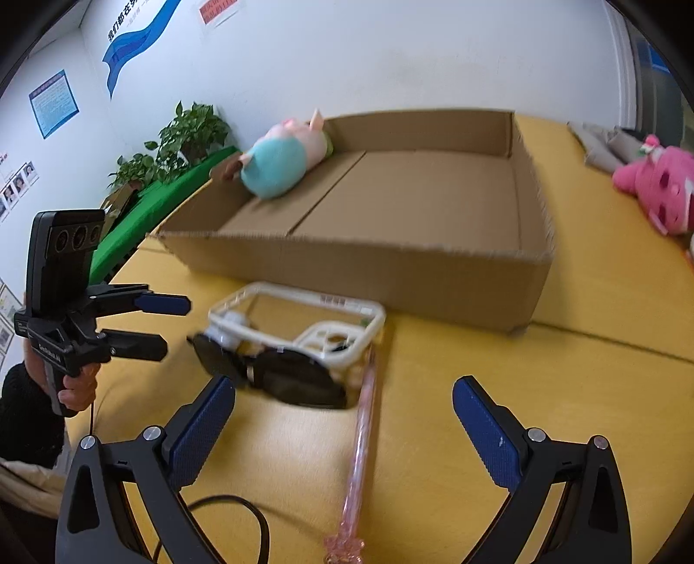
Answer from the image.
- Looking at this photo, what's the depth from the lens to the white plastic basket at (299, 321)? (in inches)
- 9.0 inches, roughly.
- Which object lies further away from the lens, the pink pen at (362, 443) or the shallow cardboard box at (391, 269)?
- The shallow cardboard box.
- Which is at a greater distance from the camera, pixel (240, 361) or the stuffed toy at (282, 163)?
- The stuffed toy at (282, 163) is farther.
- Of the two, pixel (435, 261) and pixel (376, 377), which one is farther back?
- Pixel (376, 377) is further.
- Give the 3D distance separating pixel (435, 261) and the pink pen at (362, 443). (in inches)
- 4.6 inches or so.
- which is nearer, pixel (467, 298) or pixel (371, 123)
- It looks like pixel (467, 298) is nearer.
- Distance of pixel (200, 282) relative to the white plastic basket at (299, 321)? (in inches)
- The distance is about 7.5 inches.
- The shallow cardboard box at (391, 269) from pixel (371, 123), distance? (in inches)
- Roughly 14.0 inches.
